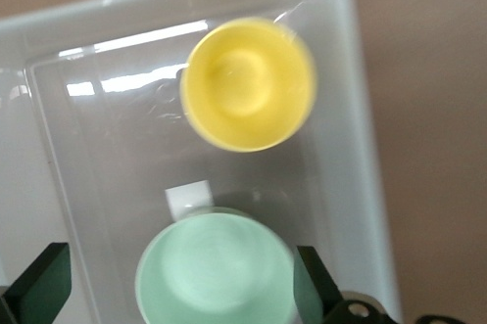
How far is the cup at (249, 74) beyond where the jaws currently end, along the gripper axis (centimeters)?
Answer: 13.5cm
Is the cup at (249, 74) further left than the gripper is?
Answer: nope
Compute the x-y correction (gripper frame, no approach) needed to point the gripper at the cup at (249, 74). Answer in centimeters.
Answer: 4.2cm to the right, 8.8cm up
